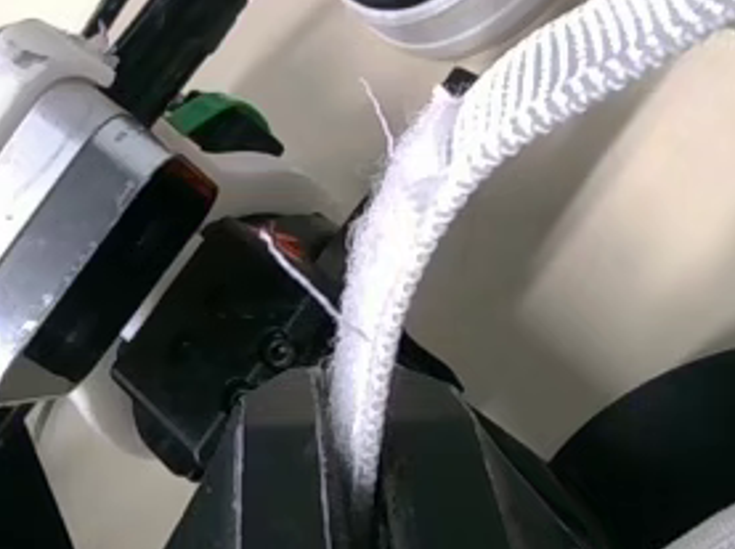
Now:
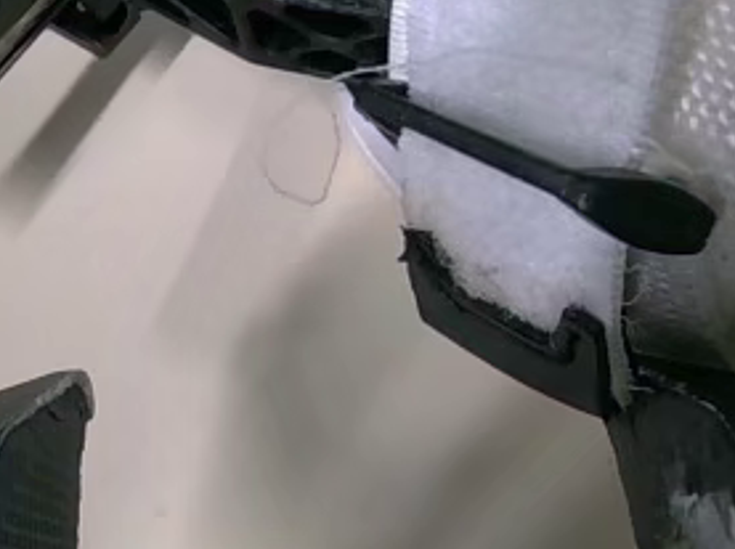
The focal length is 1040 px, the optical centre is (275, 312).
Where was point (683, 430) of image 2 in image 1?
on the gripper
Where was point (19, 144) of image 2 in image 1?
hidden
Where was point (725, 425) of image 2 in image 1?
on the gripper
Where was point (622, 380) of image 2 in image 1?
on the gripper
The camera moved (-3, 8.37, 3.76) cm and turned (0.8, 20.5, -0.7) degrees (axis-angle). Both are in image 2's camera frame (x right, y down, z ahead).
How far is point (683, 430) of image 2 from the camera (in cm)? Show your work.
Match in image 1: it moves with the camera, so can't triangulate
Depth: about 8.4 cm
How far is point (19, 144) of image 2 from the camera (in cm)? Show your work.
Match in image 1: hidden, so can't triangulate
Depth: about 19.4 cm
